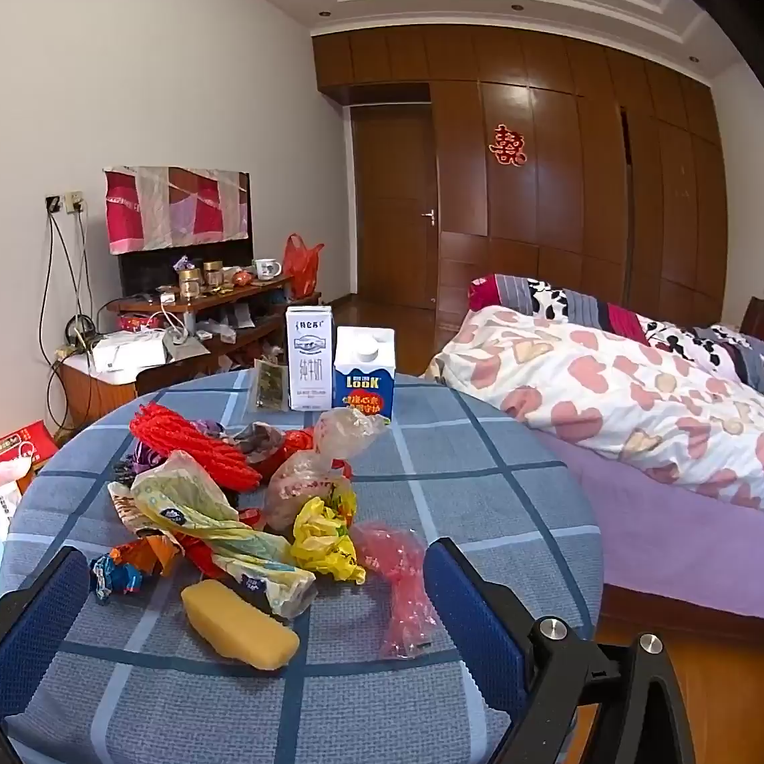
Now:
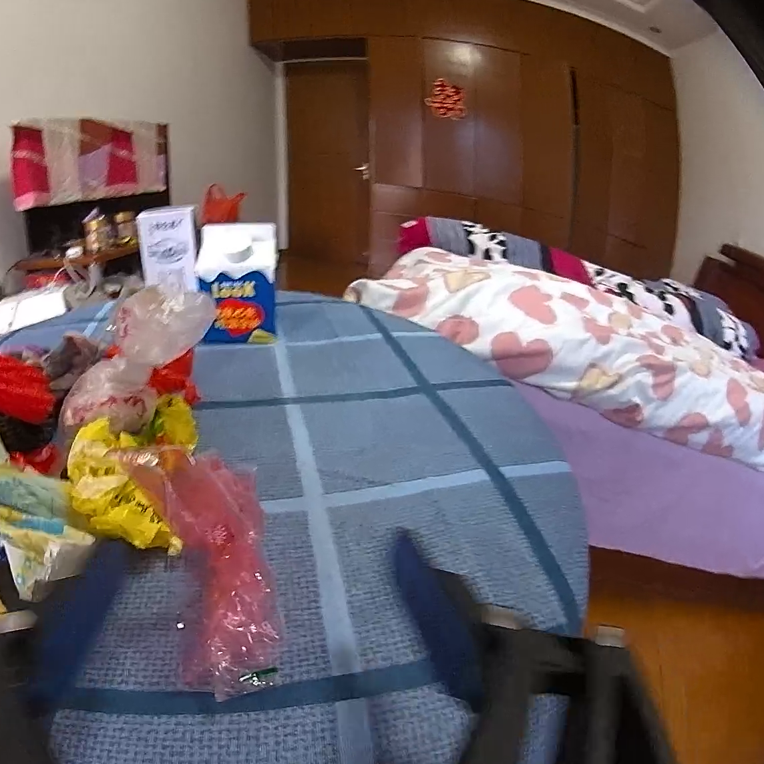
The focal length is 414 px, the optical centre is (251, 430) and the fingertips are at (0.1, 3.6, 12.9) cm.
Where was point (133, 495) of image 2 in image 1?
[338, 547]
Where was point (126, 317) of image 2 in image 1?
[324, 426]
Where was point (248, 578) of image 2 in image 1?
[418, 593]
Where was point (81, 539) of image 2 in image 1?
[309, 575]
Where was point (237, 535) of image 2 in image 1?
[408, 570]
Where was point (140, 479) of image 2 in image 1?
[345, 538]
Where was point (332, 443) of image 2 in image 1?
[444, 510]
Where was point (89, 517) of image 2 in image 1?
[305, 561]
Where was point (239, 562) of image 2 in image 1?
[411, 585]
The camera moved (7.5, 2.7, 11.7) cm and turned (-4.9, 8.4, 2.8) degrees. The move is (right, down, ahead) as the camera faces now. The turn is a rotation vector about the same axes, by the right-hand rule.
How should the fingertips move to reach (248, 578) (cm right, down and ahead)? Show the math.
In image 1: (418, 593)
Lens distortion: too large to triangulate
Depth ≈ 14.4 cm
Right of the camera ≈ -0.1 cm
Down from the camera ≈ 5.4 cm
Offset = (right, down, depth) - fingertips = (-0.1, 5.4, 14.4) - (0.1, 3.6, 12.9) = (-0.2, 1.8, 1.5) cm
Between the fingers? no
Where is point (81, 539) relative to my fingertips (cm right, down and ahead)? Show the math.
In image 1: (309, 575)
Lens distortion: too large to triangulate
Depth ≈ 15.8 cm
Right of the camera ≈ -7.1 cm
Down from the camera ≈ 4.5 cm
Offset = (right, down, depth) - fingertips = (-7.1, 4.5, 15.8) - (0.1, 3.6, 12.9) = (-7.2, 0.9, 2.9) cm
Between the fingers? no
